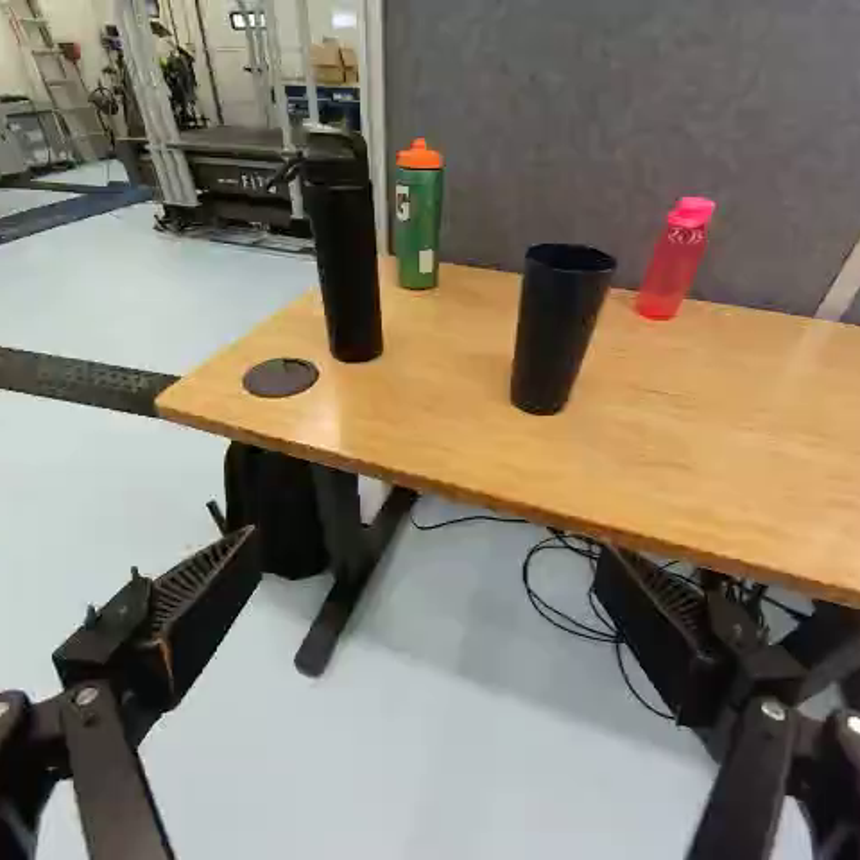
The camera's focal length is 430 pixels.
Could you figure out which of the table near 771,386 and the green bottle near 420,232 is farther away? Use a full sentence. Measured from the camera, the farther of the table near 771,386 and the green bottle near 420,232 is the green bottle.
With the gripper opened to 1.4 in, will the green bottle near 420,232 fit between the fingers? No
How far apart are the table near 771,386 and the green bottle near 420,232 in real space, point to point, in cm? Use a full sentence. As the crow flies, the table near 771,386 to the green bottle near 420,232 is 55 cm.
